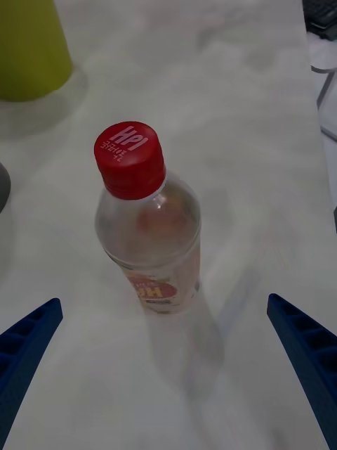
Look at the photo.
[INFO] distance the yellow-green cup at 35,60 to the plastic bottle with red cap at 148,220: 44.3 cm
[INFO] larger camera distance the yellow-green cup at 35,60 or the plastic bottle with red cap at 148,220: the yellow-green cup
